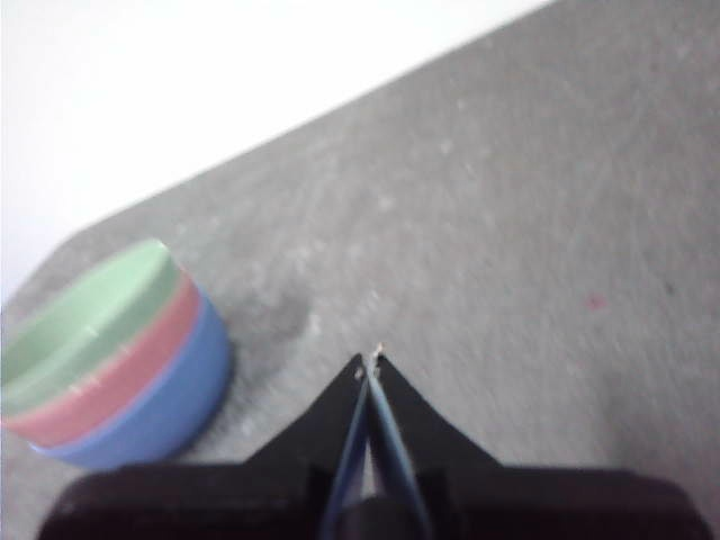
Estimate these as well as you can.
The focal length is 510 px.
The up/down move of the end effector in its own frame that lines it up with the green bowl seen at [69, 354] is 7.4 cm down.
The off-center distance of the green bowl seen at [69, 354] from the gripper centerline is 16.5 cm to the left.
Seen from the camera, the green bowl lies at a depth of 28.1 cm.
